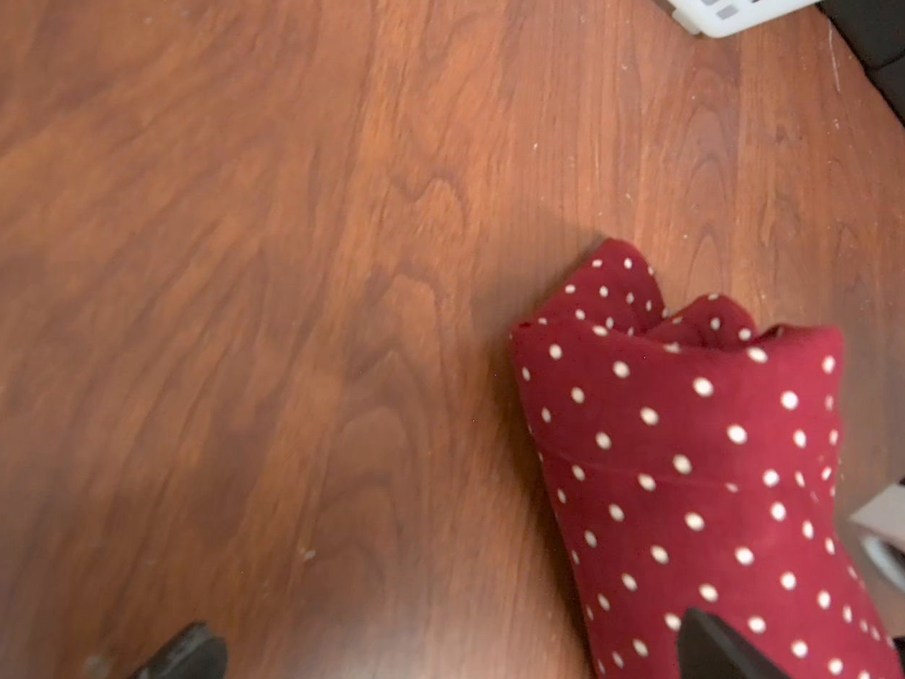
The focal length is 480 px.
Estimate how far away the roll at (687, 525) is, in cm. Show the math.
True span ≈ 7.3 cm
Opposite edges: (564, 553), (834, 494)
Apparent span = sqrt((834 - 564)^2 + (553 - 494)^2) = 276 px
Distance from the camera = focal length * true span / apparent span = 480 * 7.3 / 276 = 12.7 cm
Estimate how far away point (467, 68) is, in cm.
16.3
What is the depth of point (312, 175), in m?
0.133
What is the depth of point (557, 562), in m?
0.155
